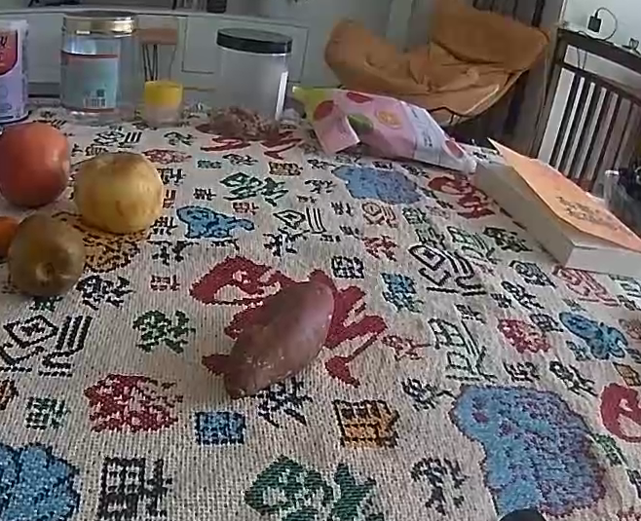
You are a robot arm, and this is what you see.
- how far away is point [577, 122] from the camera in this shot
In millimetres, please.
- 2277 millimetres
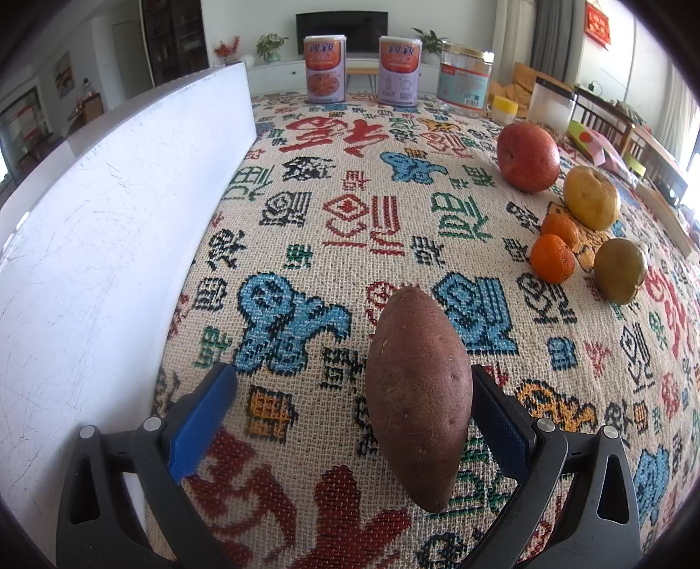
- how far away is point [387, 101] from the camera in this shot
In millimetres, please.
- 343 millimetres
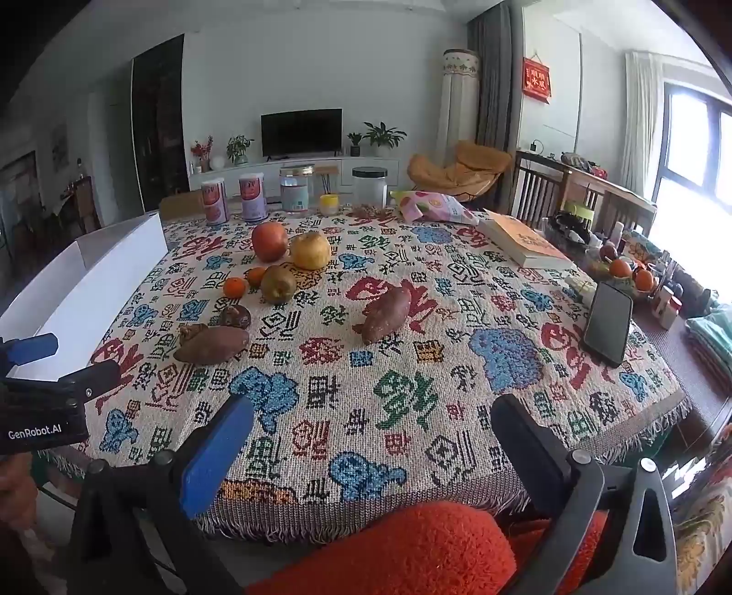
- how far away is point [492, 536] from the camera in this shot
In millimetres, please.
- 124 millimetres
